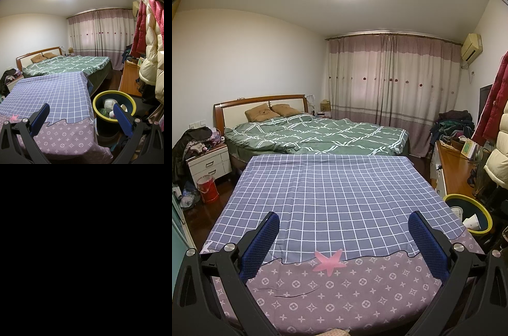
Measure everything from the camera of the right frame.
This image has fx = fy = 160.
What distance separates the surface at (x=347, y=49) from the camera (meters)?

2.9m

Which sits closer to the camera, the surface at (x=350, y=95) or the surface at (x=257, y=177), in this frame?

the surface at (x=257, y=177)

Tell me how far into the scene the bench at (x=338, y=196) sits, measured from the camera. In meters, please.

0.4m

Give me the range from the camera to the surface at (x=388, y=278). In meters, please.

0.2m

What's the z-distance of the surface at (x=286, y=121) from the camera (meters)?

2.2m

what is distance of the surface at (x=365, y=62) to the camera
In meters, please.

2.8m

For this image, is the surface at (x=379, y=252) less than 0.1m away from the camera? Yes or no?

no

